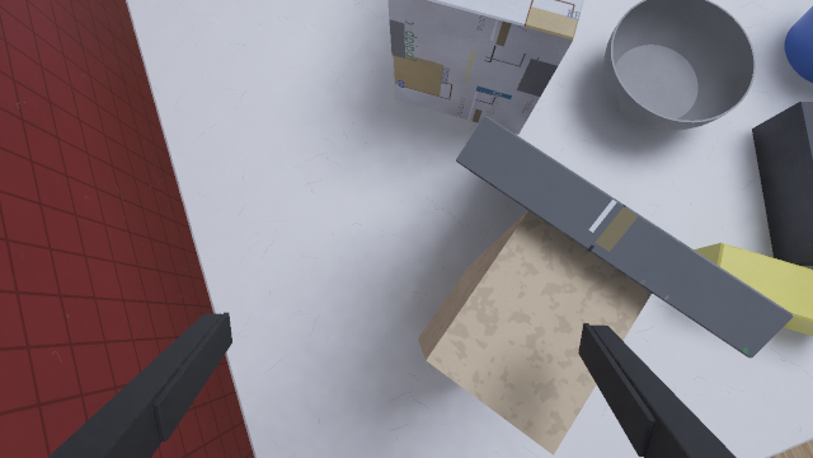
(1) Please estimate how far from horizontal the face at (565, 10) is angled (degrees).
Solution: roughly 0 deg
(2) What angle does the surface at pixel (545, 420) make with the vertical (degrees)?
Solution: roughly 90 deg
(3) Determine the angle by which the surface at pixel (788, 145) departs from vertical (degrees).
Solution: roughly 0 deg
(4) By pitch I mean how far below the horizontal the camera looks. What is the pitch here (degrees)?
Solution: roughly 78 deg
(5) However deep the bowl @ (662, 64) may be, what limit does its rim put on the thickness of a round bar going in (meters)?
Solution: roughly 0.083 metres
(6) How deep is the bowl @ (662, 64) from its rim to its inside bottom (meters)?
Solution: roughly 0.032 metres
